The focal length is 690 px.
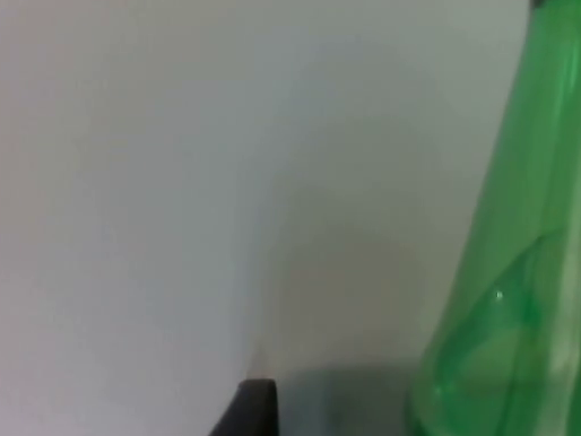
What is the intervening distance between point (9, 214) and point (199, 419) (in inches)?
1.82

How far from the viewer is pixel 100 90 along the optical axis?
110 mm

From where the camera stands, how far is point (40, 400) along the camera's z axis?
0.12 meters

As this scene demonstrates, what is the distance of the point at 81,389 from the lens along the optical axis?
11.7 centimetres

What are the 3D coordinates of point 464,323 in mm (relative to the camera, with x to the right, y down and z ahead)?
(29, 18, 114)

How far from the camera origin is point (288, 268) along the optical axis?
0.12 m

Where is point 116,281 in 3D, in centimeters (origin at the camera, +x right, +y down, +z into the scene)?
(-2.9, 1.1, 11.4)

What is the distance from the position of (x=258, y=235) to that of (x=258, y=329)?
0.052ft

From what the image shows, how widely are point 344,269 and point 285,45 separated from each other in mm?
37

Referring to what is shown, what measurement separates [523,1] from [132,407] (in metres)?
0.09

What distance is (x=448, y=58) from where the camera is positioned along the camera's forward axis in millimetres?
110

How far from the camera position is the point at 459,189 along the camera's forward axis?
0.11m

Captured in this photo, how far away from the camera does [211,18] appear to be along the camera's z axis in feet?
0.36

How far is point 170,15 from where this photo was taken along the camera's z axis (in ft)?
0.36

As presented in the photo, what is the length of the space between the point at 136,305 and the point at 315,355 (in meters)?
0.03

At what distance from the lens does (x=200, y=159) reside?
0.366 ft

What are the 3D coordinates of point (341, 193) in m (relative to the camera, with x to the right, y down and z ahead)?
(0.008, -0.004, 0.113)

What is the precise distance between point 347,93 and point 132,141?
0.115ft
